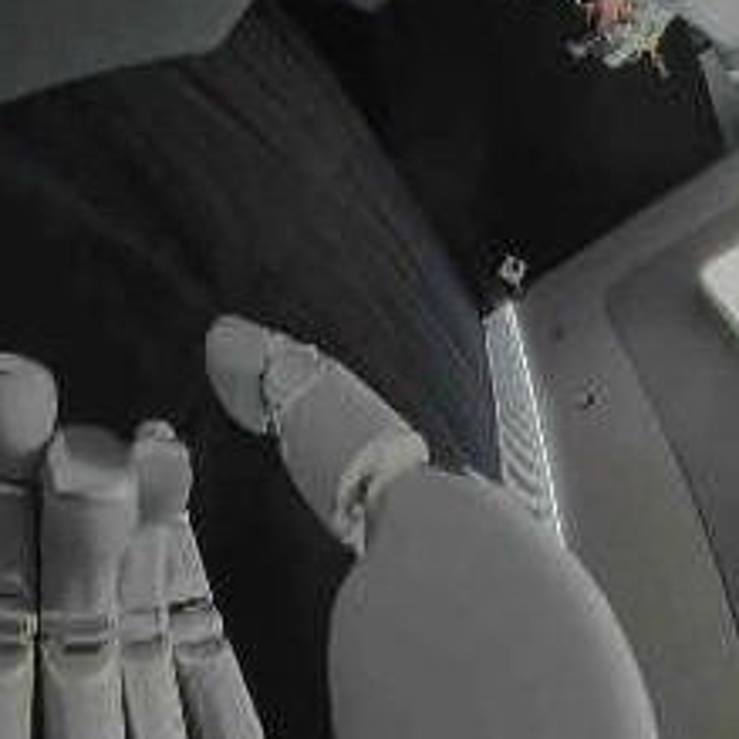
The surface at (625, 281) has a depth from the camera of 2.2 m.
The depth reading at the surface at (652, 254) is 2.2 m.
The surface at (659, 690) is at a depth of 1.1 m.
